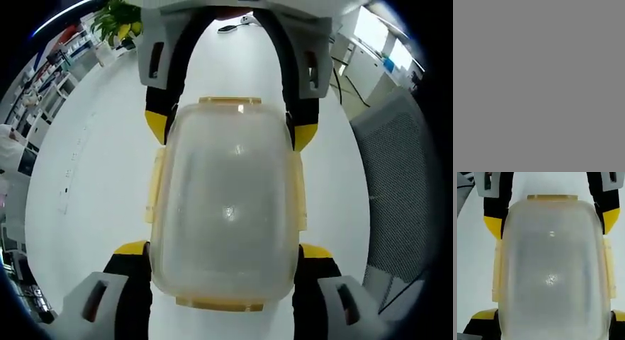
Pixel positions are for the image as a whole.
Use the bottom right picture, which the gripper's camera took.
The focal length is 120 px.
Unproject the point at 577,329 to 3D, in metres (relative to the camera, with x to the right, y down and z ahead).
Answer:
(0.036, 0.074, 0.097)

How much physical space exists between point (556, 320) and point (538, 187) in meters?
0.253

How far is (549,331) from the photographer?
98mm

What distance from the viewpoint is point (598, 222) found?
0.395ft

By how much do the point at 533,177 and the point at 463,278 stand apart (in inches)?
10.76

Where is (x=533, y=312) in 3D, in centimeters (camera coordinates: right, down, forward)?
(-0.8, 5.4, 10.3)

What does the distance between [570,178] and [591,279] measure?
255 mm

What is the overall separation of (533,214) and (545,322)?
0.380 ft

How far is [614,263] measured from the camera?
16.9cm

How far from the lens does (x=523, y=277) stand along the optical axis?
0.112 metres

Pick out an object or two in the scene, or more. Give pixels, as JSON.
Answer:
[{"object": "side latch", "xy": [609, 267]}]

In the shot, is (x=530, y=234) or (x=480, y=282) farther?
(x=480, y=282)

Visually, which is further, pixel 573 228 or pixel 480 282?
pixel 480 282

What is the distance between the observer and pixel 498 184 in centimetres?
7.5

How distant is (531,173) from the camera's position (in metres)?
0.251

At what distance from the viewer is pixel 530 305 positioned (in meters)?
0.105

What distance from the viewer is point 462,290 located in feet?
0.569

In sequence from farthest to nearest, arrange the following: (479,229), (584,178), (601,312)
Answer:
1. (584,178)
2. (479,229)
3. (601,312)
